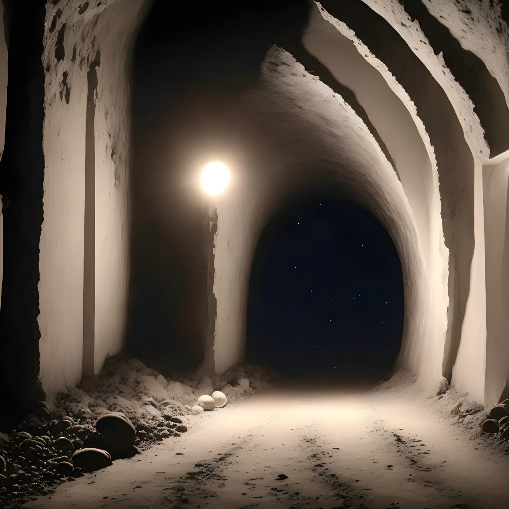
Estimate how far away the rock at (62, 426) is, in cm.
414.1
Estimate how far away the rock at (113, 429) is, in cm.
401.6
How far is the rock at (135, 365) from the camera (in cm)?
634.4
